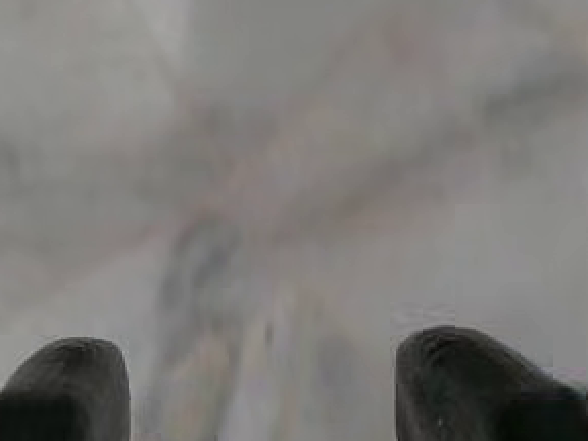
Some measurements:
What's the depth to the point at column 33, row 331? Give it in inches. Roughly 29.2in.
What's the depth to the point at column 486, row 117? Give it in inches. Roughly 28.1in.
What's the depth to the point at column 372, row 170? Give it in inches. Roughly 28.2in.
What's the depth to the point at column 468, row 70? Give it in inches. Roughly 28.6in.
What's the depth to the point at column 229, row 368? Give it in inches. Roughly 27.1in.
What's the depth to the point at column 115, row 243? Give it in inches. Roughly 29.4in.
